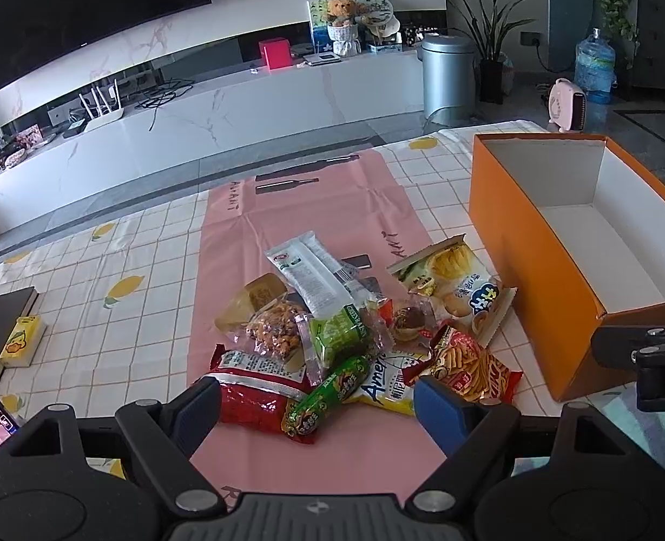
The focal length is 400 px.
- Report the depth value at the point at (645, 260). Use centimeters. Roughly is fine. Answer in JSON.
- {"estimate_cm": 41}
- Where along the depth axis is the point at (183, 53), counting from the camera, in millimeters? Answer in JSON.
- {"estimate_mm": 1698}
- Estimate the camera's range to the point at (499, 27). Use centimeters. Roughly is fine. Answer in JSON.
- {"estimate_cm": 179}
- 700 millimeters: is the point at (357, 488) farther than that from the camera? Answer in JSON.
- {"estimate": false}
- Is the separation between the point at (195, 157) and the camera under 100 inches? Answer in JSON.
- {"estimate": true}
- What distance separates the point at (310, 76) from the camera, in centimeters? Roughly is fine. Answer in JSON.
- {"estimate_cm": 168}
